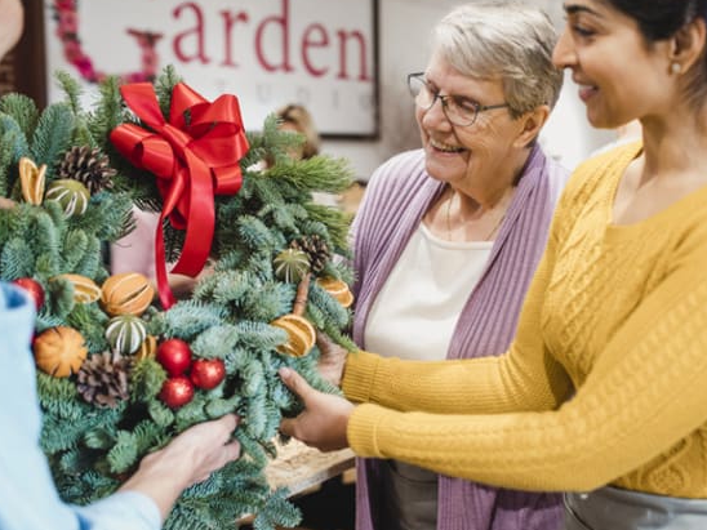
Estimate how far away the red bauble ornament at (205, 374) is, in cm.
102.5
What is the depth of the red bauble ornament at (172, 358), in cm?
101.7
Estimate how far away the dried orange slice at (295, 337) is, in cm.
115.2
